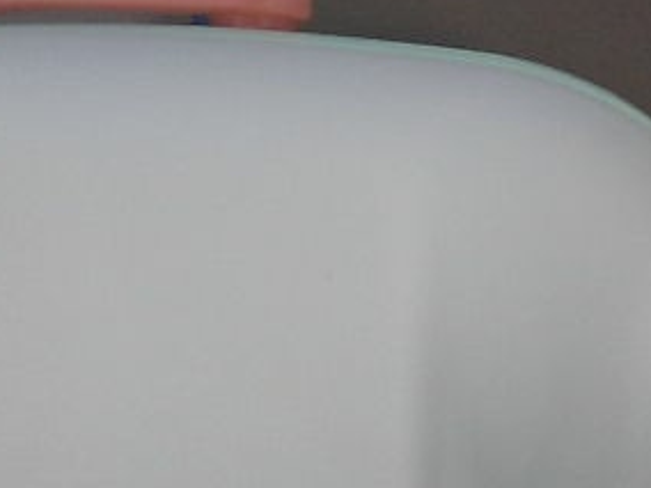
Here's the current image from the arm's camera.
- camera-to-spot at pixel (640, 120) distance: 6.3in
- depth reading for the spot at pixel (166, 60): 6.3in
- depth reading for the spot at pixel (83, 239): 6.0in
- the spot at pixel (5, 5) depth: 8.0in
